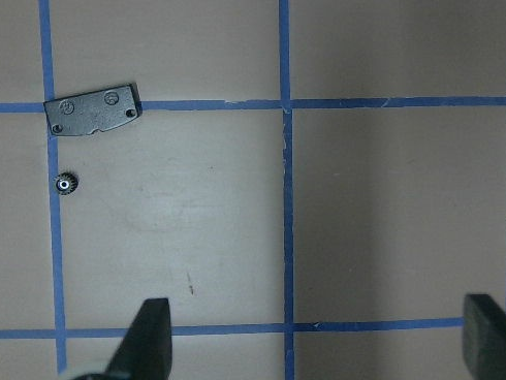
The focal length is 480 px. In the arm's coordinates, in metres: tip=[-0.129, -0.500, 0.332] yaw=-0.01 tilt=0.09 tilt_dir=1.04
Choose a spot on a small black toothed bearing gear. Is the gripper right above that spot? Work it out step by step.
Small black toothed bearing gear: pixel (65, 183)
Where the gripper would land: (276, 177)
Gap right in the picture ≈ -0.216 m
Gap up in the picture ≈ 0.000 m
Picture right, in the arm's axes = (cos(yaw), sin(yaw)) = (cos(-0.01), sin(-0.01)) = (1.000, -0.010)
Picture up, in the arm's axes = (-sin(yaw), cos(yaw)) = (0.010, 1.000)
Move = gap right * picture right + gap up * picture up = -0.216 * (1.000, -0.010) + 0.000 * (0.010, 1.000) = (-0.216, 0.002) m
Target = tip + move = (-0.129, -0.500) + (-0.216, 0.002) = (-0.345, -0.498) m
Length of the move = sqrt((-0.216)^2 + 0.002^2) = 0.216 m
Lined up (within 0.02 m)? 0.216 >= 0.02, so no
